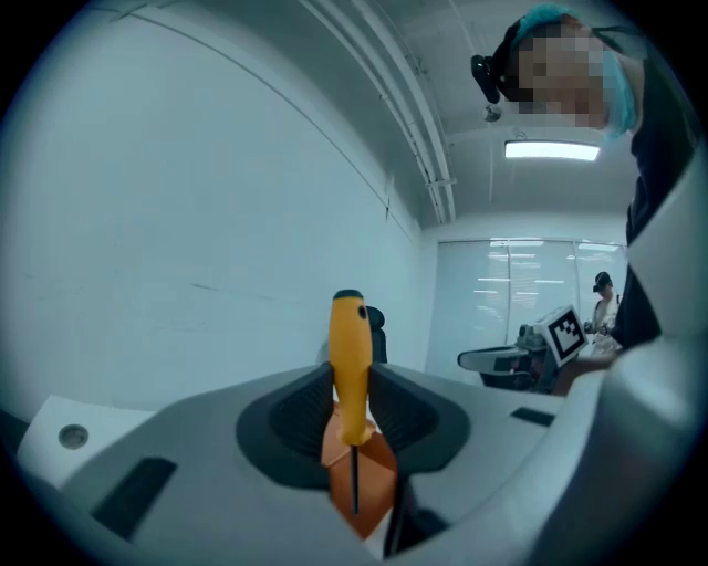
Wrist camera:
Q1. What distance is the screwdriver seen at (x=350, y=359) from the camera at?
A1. roughly 0.10 m

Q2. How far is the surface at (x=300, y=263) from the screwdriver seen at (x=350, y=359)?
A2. roughly 0.77 m

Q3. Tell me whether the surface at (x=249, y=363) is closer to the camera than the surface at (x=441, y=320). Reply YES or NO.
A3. YES

